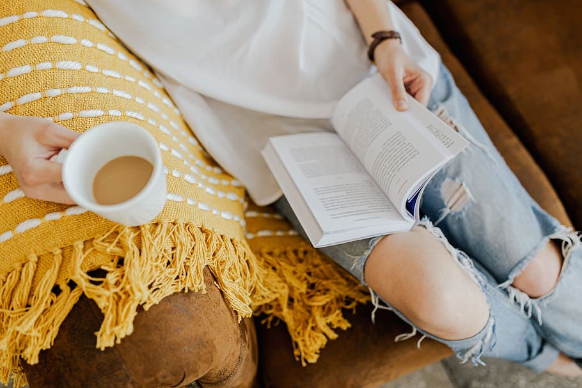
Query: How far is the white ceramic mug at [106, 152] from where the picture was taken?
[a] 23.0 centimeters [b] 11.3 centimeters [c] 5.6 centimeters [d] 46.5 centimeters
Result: [d] 46.5 centimeters
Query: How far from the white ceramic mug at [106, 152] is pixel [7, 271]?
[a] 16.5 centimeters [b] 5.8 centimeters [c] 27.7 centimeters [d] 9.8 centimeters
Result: [a] 16.5 centimeters
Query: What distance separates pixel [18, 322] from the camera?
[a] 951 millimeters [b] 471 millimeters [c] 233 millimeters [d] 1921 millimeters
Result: [b] 471 millimeters
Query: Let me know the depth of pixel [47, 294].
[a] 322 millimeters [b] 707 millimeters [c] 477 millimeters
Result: [c] 477 millimeters
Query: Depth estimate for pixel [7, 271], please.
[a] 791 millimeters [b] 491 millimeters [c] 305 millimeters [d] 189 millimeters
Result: [b] 491 millimeters
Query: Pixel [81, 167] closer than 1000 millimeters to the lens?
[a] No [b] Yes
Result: [b] Yes
